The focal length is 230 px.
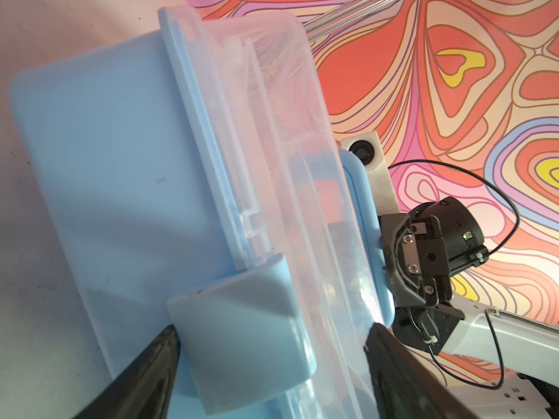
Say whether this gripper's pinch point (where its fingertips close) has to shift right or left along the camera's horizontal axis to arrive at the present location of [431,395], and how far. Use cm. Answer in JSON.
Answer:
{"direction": "right", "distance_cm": 4.3}

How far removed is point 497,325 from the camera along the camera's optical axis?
27.8 centimetres

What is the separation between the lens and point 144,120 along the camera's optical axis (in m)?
0.082

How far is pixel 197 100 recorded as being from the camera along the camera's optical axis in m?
0.081

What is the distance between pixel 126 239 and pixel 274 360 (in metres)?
0.070

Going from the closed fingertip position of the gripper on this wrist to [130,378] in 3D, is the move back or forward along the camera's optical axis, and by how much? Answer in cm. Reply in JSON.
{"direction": "back", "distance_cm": 3.0}

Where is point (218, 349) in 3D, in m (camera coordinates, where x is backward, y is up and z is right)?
(-0.086, -0.048, -0.023)

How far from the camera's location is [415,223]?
207 mm

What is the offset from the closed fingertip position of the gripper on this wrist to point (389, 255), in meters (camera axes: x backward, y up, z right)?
(-0.062, 0.021, 0.076)

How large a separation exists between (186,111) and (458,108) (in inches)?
28.85

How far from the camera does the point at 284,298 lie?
3.42 inches

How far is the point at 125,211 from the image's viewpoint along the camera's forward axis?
8.6 cm

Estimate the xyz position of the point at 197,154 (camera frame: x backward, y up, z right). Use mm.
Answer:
(-85, 19, -30)

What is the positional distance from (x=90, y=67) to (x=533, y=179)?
831 mm

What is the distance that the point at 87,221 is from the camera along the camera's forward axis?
0.085 metres

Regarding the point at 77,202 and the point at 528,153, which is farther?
the point at 528,153

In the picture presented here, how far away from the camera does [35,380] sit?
0.112 metres

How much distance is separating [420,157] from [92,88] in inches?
27.52

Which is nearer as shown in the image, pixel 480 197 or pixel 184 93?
pixel 184 93

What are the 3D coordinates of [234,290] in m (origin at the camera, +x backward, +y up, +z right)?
(-0.085, -0.027, -0.017)

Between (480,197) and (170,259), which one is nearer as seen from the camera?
(170,259)

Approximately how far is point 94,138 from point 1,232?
8.7cm

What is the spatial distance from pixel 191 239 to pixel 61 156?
0.174 feet

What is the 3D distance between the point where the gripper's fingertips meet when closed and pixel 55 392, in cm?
12.0

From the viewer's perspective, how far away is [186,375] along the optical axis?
0.092 metres
